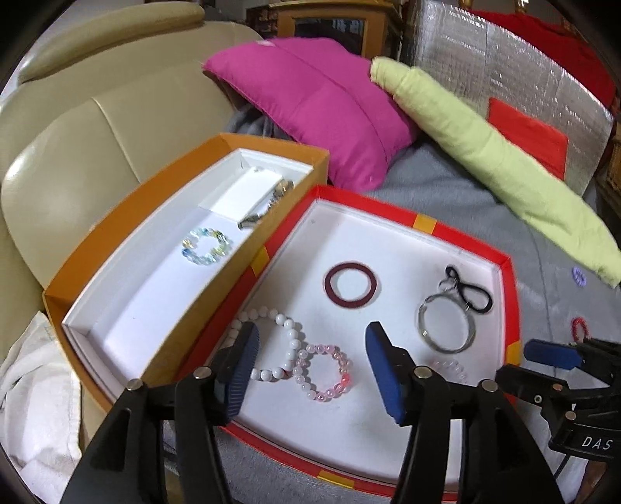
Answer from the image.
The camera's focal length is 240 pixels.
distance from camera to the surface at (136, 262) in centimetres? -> Close to 21.7 centimetres.
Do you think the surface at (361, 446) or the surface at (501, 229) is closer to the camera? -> The closer one is the surface at (361, 446).
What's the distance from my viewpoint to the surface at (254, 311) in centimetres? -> Depth: 20.2 centimetres.
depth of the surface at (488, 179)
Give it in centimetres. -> Roughly 33.8 centimetres.
